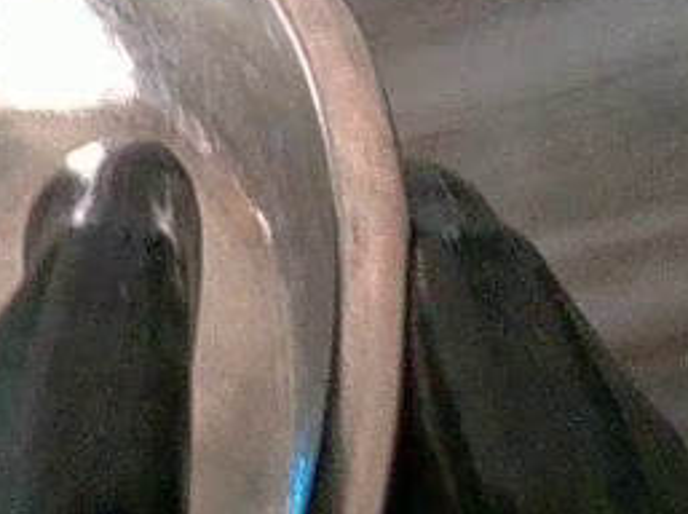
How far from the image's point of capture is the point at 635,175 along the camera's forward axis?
0.229m

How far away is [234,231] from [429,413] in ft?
0.206

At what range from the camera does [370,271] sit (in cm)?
7.7

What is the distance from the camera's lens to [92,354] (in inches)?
2.67

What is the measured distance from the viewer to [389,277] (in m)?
0.077

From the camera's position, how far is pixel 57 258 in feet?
0.253

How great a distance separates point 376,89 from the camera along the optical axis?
0.296 ft

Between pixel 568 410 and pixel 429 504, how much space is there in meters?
0.010

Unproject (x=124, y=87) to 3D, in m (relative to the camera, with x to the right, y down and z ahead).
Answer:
(-0.031, -0.024, 0.149)

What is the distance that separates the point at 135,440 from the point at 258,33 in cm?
5.5

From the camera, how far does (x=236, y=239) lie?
128 millimetres

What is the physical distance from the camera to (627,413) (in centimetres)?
7.2

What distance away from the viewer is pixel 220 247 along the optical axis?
130 millimetres

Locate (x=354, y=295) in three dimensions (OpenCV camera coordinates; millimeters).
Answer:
(1, 3, 76)

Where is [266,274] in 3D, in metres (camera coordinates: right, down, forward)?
(-0.009, 0.002, 0.123)

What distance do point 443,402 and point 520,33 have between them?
8.94 inches
